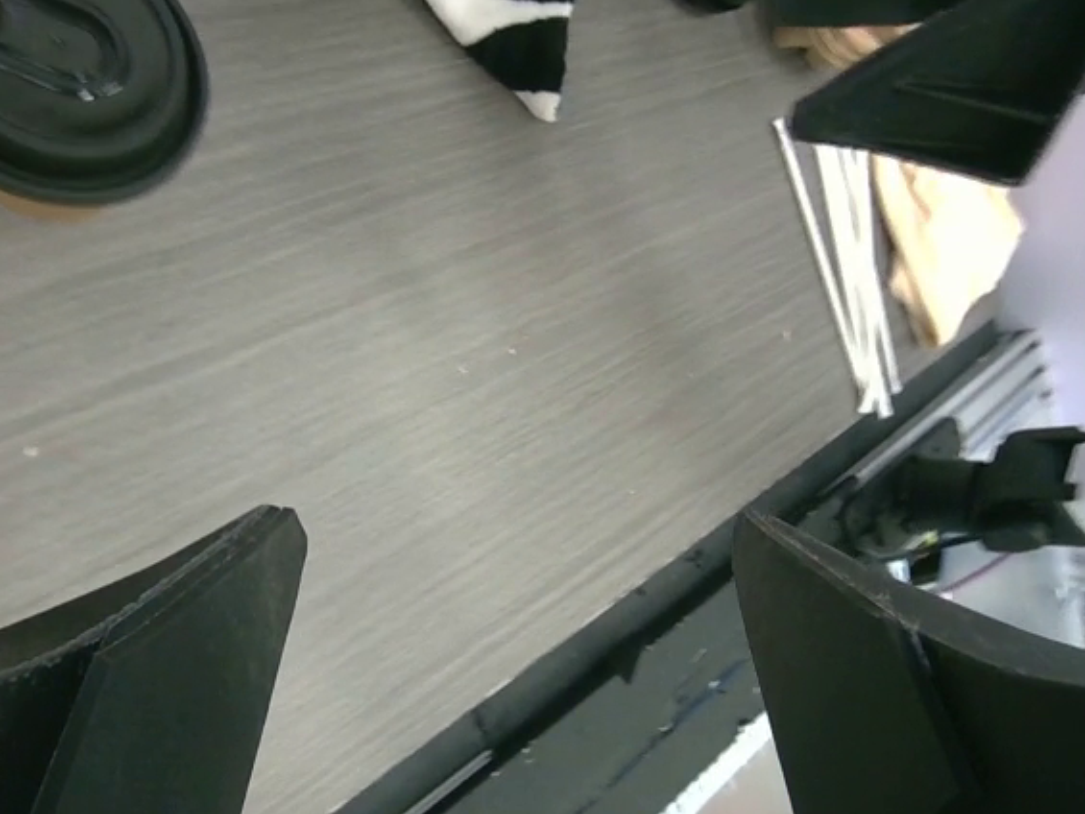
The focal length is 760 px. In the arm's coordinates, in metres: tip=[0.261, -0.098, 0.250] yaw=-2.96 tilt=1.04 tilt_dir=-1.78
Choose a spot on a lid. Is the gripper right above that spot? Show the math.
Lid: pixel (54, 70)
Where the gripper would land: (237, 489)
Error right in the image ≈ -0.079 m
Error up in the image ≈ 0.128 m
Image right, in the arm's axes = (cos(yaw), sin(yaw)) = (cos(-2.96), sin(-2.96)) = (-0.984, -0.181)
Image up, in the arm's axes = (-sin(yaw), cos(yaw)) = (0.181, -0.984)
Move = error right * image right + error up * image up = -0.079 * (-0.984, -0.181) + 0.128 * (0.181, -0.984) = (0.101, -0.112) m
Target = tip + move = (0.261, -0.098) + (0.101, -0.112) = (0.362, -0.210) m
Distance to move = sqrt(0.101^2 + (-0.112)^2) = 0.151 m
Lined up (within 0.02 m)? 0.151 >= 0.02, so no
